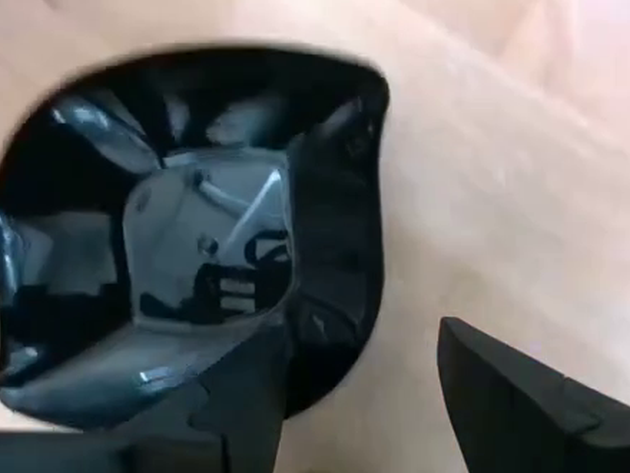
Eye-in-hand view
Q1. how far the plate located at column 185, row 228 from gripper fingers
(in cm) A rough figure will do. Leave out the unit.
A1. 5

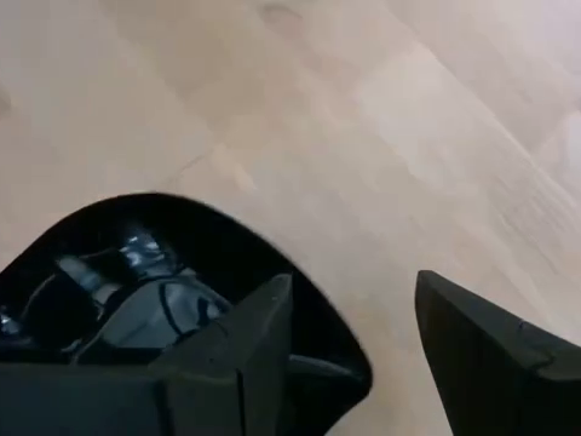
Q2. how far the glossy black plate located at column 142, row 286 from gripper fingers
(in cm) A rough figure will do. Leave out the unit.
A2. 7

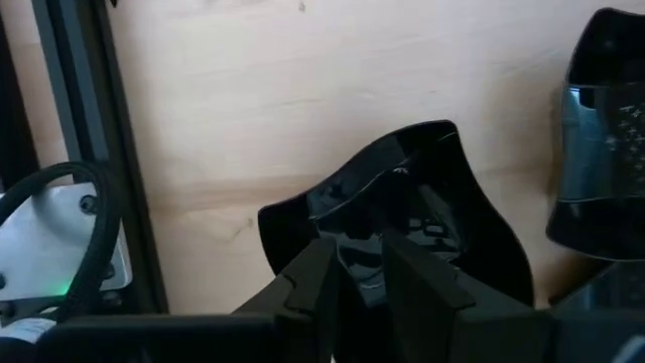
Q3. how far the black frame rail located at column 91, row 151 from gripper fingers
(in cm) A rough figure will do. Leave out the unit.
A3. 13

